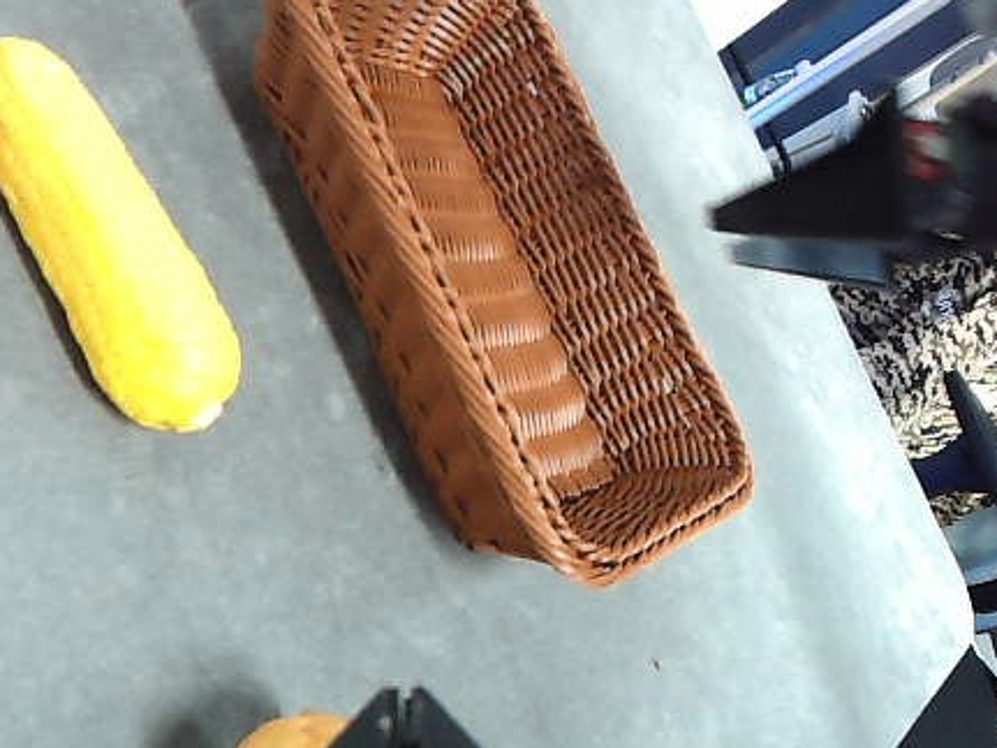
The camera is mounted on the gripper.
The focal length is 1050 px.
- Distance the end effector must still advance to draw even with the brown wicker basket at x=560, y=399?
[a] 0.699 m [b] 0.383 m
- [b] 0.383 m
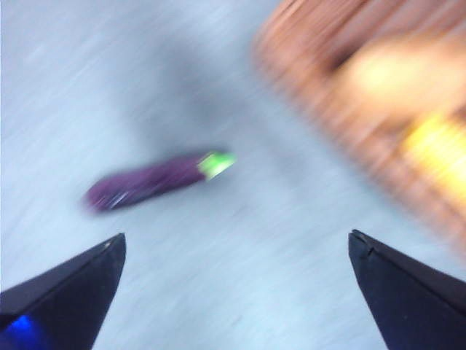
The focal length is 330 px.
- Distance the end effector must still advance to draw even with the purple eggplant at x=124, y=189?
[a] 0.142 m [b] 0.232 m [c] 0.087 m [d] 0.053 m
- [b] 0.232 m
